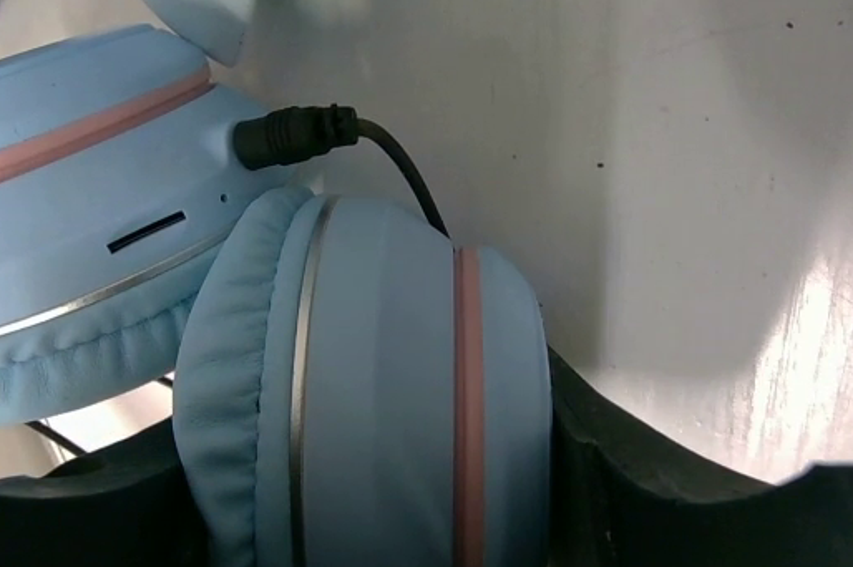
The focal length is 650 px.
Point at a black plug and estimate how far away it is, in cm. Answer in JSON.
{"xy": [287, 136], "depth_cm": 11.2}
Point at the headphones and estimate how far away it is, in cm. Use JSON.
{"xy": [360, 423], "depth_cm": 8.2}
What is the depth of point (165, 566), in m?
0.072
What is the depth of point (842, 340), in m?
0.117
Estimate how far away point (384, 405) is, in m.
0.083
